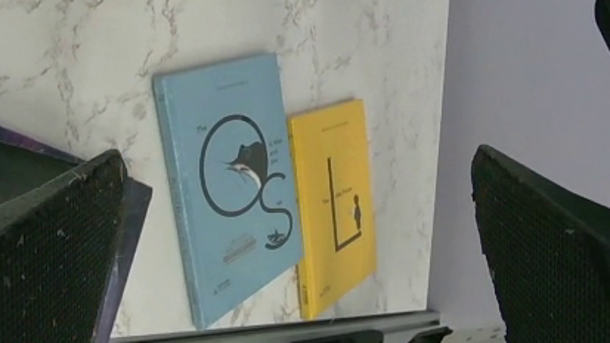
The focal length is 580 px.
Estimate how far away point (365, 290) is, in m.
0.72
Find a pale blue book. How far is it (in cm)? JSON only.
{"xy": [223, 127], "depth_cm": 50.8}
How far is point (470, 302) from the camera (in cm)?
88.7
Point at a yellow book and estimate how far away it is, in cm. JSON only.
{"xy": [328, 138], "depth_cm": 64.4}
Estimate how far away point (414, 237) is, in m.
0.84
